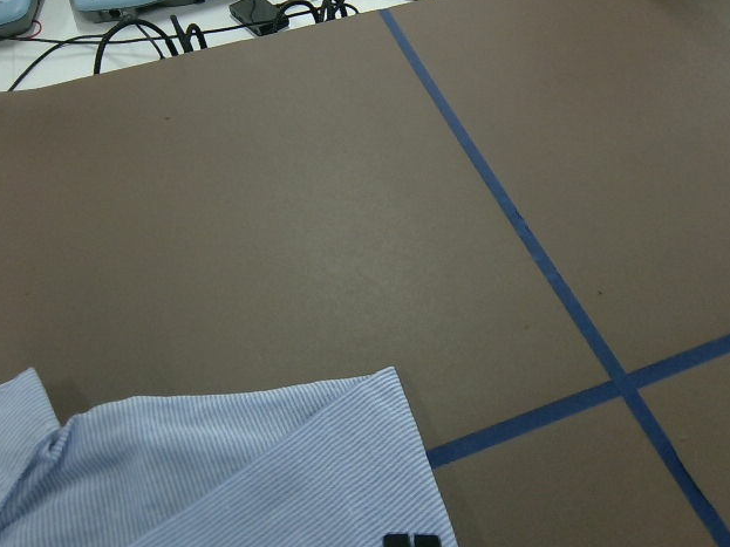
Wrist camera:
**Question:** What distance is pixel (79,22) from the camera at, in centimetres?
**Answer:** 68.9 centimetres from the camera.

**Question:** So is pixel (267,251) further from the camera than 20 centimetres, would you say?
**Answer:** Yep.

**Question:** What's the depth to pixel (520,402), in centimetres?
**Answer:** The camera is 30.4 centimetres from pixel (520,402).

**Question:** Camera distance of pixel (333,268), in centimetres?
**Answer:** Looks like 35.5 centimetres.

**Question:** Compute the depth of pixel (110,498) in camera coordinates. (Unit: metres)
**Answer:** I'd estimate 0.274 metres.

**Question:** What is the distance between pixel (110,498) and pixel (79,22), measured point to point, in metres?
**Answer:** Somewhere around 0.646 metres.

